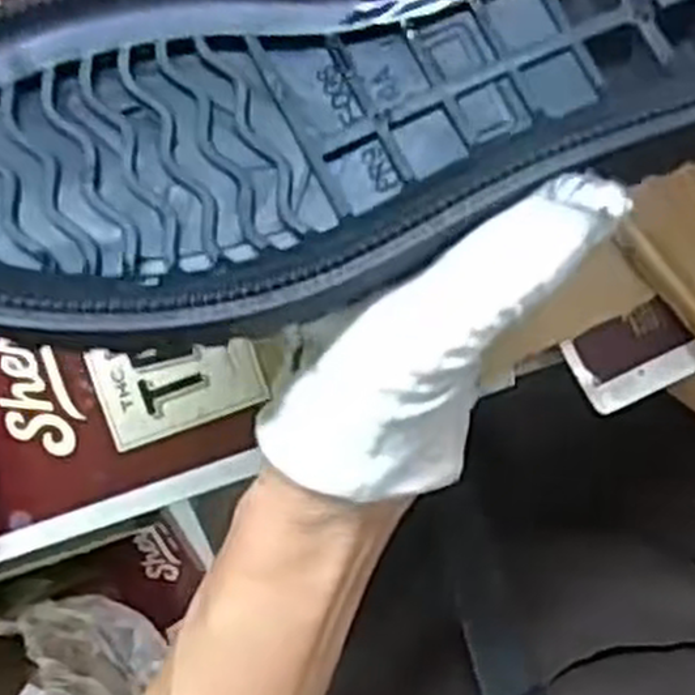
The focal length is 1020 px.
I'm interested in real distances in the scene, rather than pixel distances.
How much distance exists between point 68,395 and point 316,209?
0.761ft

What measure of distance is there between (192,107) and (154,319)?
6.0 cm

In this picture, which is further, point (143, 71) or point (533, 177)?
point (143, 71)

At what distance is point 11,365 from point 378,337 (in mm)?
254

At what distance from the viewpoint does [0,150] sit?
26.9 centimetres

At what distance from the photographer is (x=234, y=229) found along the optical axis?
10.32 inches

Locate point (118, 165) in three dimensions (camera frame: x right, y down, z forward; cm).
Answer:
(-5.5, -4.4, 26.9)

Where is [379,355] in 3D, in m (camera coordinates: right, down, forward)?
(0.009, 0.003, 0.258)

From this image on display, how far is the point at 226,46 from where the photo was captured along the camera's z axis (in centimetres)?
27.5

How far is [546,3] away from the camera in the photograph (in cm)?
26.9

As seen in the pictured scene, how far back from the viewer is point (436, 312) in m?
0.254

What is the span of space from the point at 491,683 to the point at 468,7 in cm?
25.3

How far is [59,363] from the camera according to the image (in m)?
0.456

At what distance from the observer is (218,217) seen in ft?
0.863

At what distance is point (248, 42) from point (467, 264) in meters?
0.080

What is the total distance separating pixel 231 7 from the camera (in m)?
0.277

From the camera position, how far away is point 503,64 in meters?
0.265

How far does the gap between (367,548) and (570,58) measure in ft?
0.485

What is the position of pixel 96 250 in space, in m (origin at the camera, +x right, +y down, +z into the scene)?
(-0.060, -0.022, 0.262)
